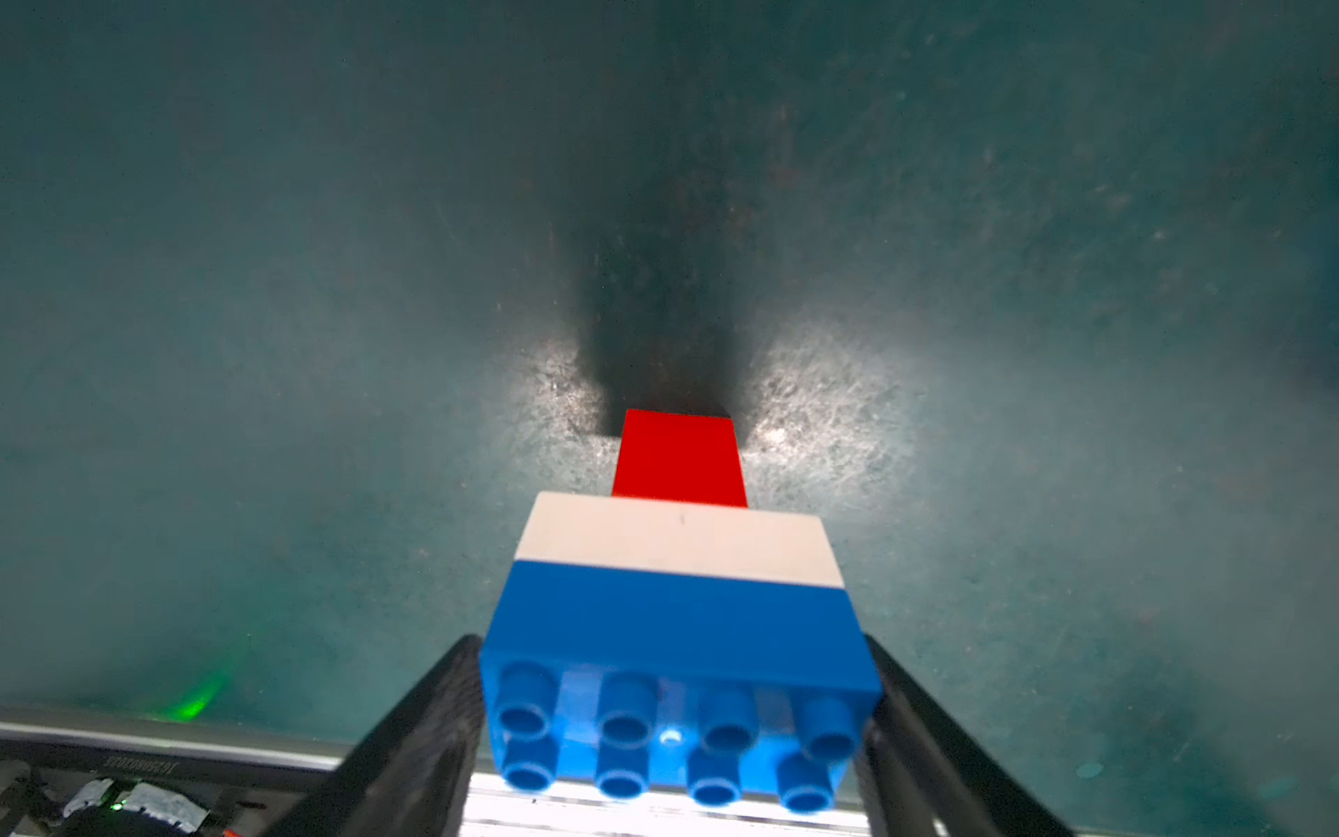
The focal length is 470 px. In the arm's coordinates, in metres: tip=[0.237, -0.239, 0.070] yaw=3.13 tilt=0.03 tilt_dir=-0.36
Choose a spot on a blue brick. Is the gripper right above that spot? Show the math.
Blue brick: pixel (678, 631)
Spot straight below the gripper: (665, 673)
Gap right in the picture ≈ 0.003 m
Gap up in the picture ≈ 0.023 m
Picture right, in the arm's axes = (cos(yaw), sin(yaw)) = (cos(3.13), sin(3.13)) = (-1.000, 0.012)
Picture up, in the arm's axes = (-sin(yaw), cos(yaw)) = (-0.012, -1.000)
Move = gap right · picture right + gap up · picture up = 0.003 · (-1.000, 0.012) + 0.023 · (-0.012, -1.000) = (-0.003, -0.023) m
Target = tip + move = (0.237, -0.239) + (-0.003, -0.023) = (0.234, -0.262) m
Distance to move = √((-0.003)² + (-0.023)²) = 0.023 m
Lined up (within 0.02 m)? 0.023 ≥ 0.02, so no
